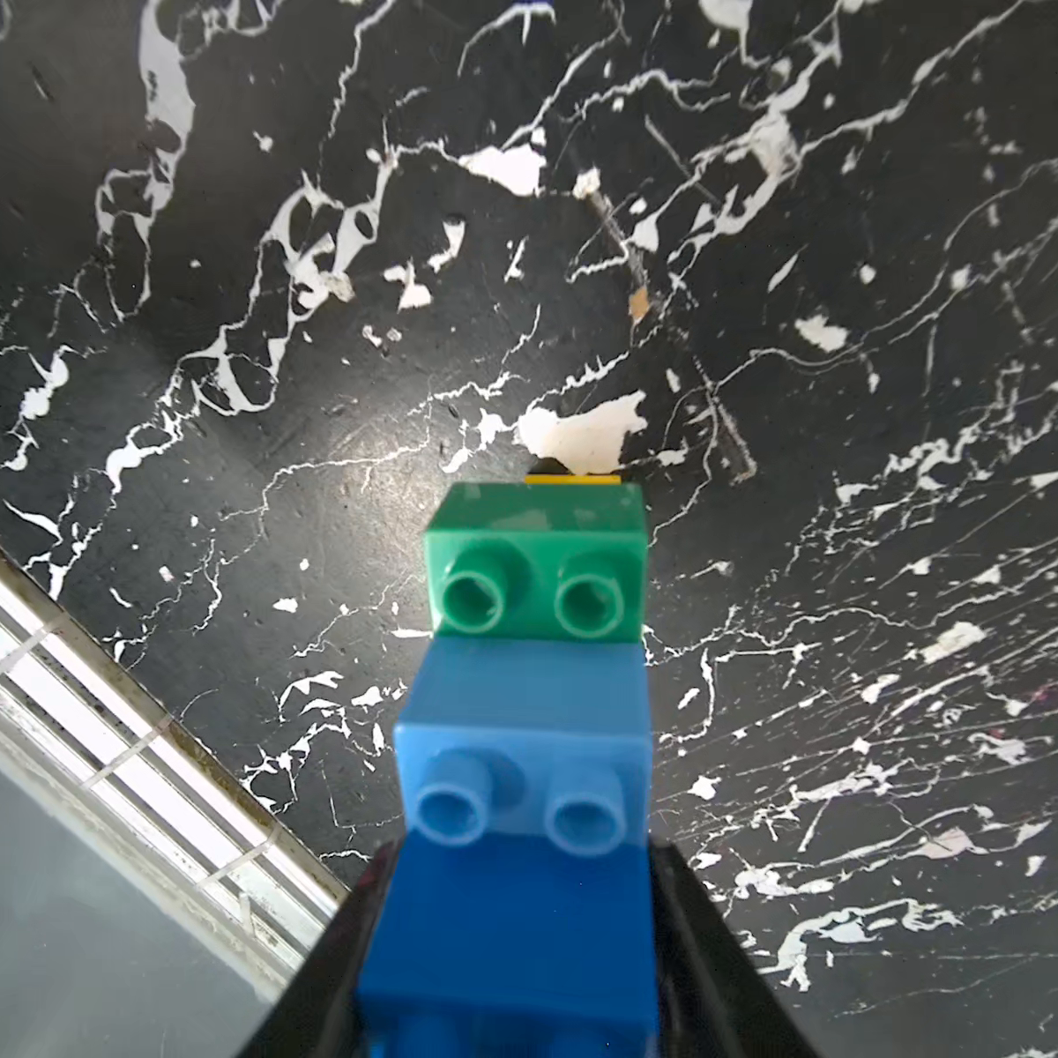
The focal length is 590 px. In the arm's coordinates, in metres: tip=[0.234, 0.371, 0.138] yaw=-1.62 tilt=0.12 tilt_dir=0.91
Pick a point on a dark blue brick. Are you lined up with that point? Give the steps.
Dark blue brick: at (513, 924)
Going straight down, the gripper lands at: (568, 545)
Gap right in the image ≈ -0.001 m
Gap up in the image ≈ 0.018 m (measured in the arm's xy plane; from this camera angle, the point appears below the landing spot)
Image right, in the arm's axes = (cos(yaw), sin(yaw)) = (cos(-1.62), sin(-1.62)) = (-0.049, -0.999)
Image up, in the arm's axes = (-sin(yaw), cos(yaw)) = (0.999, -0.049)
Move = gap right × image right + gap up × image up = -0.001 × (-0.049, -0.999) + 0.018 × (0.999, -0.049) = (0.018, 0.000) m
New position = tip + move = (0.234, 0.371) + (0.018, 0.000) = (0.252, 0.371) m
Length of the move = √(0.018² + 0.000²) = 0.018 m
Lined up (within 0.02 m)? 0.018 < 0.02, so yes
